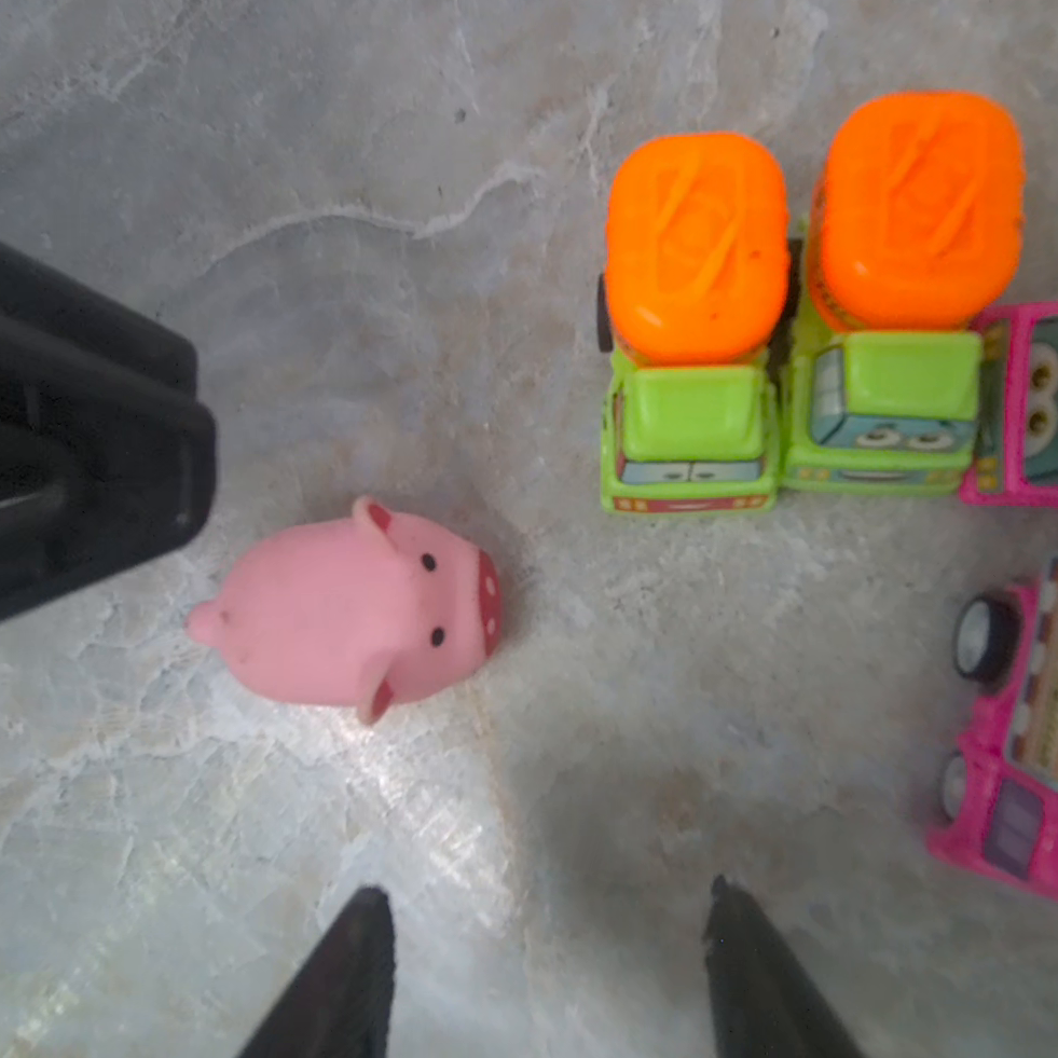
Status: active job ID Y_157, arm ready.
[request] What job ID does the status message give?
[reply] Job ID Y_157
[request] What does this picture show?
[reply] A pink toy pig and several colourful toy vehicles sit on a grey, cracked surface, with dark gripper parts at the edges of the view.
[request] How long is the small pink rubber pig near x=342, y=609? Tell me briefly.
[reply] Looks like 0.046 m.
[request] I'm wondering whether the small pink rubber pig near x=342, y=609 is less wide than 0.05 m. Reply YES or NO.
[reply] YES
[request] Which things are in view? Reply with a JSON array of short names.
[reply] ["pink toy pig", "green toy truck with orange load", "green toy truck with orange load", "pink toy vehicle", "pink toy vehicle", "black plastic object", "dark gripper fingers"]
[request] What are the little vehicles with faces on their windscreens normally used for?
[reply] They are toys for children to play with.
